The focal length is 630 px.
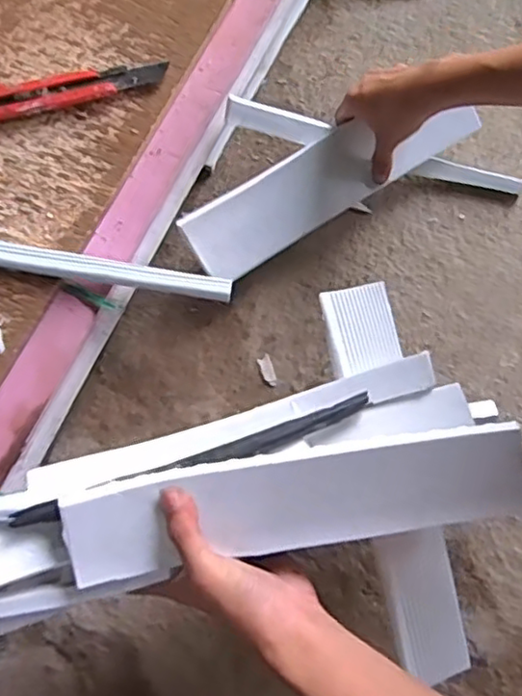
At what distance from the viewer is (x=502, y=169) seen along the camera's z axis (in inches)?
21.03

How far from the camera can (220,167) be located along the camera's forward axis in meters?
0.58

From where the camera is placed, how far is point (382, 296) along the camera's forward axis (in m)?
0.46

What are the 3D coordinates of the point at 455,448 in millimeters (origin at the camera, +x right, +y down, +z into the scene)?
(120, 56, 383)

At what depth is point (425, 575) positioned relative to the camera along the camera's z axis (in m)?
0.47

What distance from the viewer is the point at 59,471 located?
44.2cm

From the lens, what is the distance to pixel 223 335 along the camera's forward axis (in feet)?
1.88

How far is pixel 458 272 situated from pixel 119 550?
1.099 ft

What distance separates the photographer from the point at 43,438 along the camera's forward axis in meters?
0.55

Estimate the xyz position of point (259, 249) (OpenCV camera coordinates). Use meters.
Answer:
(0.003, -0.090, 0.542)

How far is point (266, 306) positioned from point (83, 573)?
247 millimetres

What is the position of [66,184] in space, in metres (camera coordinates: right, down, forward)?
(-0.155, -0.142, 0.535)

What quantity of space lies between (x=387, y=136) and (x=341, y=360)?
0.589 ft

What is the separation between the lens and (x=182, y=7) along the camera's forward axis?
20.47 inches

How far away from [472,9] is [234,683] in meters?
0.62

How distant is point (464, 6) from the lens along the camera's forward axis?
1.770ft

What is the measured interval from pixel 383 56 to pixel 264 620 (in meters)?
0.47
